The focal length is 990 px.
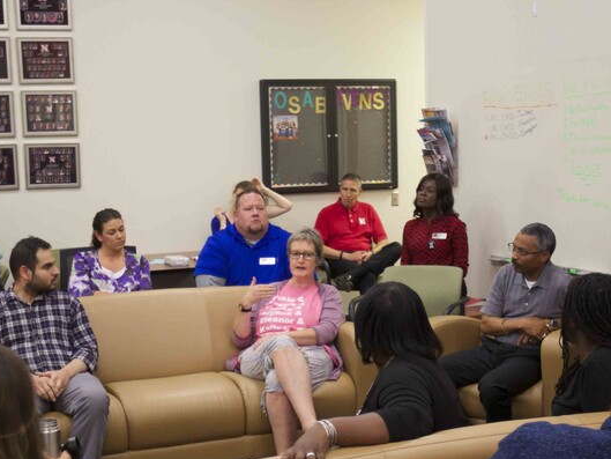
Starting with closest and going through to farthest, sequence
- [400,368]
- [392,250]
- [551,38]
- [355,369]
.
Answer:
[400,368]
[355,369]
[551,38]
[392,250]

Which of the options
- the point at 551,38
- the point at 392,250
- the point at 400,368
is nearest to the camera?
the point at 400,368

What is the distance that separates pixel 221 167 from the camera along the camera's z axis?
8043mm

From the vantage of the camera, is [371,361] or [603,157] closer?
[371,361]

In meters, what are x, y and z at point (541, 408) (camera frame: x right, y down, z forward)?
(1.06, 0.80, 4.43)

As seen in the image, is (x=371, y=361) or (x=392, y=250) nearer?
(x=371, y=361)

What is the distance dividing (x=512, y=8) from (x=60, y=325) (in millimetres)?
3476

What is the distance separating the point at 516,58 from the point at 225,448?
316cm

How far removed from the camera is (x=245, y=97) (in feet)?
26.6

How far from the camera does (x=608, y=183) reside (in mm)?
5621

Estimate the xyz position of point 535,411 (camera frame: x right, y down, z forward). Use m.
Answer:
(1.04, 0.82, 4.46)

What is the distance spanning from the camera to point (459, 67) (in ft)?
22.4

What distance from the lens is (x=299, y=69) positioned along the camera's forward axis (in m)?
8.30

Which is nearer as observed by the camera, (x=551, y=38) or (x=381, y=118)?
(x=551, y=38)

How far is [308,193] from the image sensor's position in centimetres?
837

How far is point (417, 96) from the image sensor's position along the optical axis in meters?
8.78

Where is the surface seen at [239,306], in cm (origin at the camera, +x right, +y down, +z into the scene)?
(-34, 40, 514)

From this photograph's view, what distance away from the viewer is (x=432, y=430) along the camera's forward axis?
8.91ft

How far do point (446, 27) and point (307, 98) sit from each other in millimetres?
1691

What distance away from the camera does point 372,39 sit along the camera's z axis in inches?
337

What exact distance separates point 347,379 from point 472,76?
274cm

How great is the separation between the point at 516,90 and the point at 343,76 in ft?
7.93

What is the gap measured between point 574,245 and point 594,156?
21.5 inches
